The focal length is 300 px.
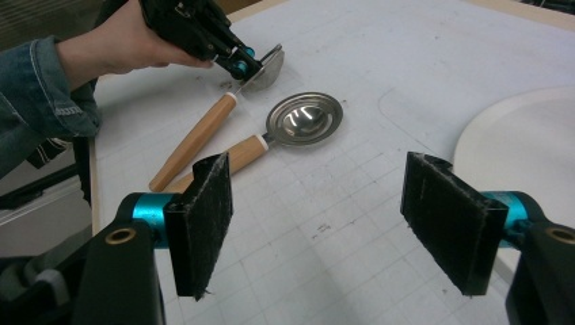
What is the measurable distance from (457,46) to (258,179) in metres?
0.270

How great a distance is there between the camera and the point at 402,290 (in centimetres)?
17.6

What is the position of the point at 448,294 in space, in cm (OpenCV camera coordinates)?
(9.3, 7.7, 17.0)

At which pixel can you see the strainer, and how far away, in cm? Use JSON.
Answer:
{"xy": [267, 67], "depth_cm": 33.9}

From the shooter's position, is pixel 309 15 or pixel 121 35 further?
pixel 309 15

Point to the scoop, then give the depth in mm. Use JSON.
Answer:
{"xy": [305, 118], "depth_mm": 281}

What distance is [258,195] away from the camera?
0.806 feet

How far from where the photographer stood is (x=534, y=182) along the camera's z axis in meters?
0.193

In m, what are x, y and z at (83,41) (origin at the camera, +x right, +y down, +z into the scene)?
(-0.211, -0.124, 0.301)

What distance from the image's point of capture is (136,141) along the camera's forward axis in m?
0.330

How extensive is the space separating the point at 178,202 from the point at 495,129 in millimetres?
247

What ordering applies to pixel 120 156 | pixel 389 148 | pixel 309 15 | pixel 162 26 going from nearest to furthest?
pixel 389 148, pixel 162 26, pixel 120 156, pixel 309 15

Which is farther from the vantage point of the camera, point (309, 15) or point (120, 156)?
point (309, 15)

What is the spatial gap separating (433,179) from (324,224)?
0.136 meters

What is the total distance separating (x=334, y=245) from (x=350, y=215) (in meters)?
0.026

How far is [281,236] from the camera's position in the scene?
0.710 feet

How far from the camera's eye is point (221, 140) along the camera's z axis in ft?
0.987

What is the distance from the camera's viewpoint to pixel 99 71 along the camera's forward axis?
319 mm

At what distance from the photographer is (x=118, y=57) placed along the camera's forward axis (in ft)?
1.011
